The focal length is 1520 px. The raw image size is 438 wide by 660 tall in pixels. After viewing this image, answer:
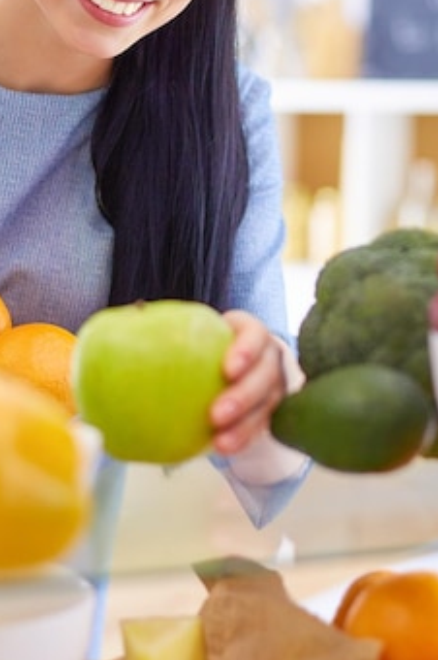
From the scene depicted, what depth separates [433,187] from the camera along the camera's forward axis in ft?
14.1

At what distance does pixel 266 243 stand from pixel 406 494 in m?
0.60

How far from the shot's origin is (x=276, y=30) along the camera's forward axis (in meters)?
4.25

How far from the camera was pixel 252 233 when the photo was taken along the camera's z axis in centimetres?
136

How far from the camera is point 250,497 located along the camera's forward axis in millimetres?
822

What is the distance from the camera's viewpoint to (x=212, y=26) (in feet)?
4.44

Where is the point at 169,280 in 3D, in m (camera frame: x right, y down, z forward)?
(-0.04, -0.04, 1.31)

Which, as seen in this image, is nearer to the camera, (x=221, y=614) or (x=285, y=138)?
(x=221, y=614)

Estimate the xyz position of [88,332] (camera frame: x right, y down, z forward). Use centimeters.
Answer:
(-7, 0, 77)

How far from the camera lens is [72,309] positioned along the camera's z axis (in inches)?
50.1

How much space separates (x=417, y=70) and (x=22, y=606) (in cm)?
367

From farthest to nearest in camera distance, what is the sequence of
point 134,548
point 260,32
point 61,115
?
point 260,32 > point 61,115 > point 134,548

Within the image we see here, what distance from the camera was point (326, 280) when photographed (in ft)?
2.86

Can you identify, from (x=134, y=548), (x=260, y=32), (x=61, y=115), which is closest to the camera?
(x=134, y=548)

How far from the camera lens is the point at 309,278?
13.4ft

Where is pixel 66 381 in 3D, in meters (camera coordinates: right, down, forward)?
(-0.09, 0.03, 0.88)

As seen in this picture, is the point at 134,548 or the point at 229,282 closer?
the point at 134,548

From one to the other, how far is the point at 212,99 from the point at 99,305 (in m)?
0.21

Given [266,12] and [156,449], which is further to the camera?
[266,12]

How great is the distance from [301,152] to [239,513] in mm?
3688

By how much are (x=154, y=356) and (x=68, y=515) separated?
0.45 ft

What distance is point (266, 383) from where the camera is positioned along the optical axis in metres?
0.79

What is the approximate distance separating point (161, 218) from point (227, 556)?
550mm
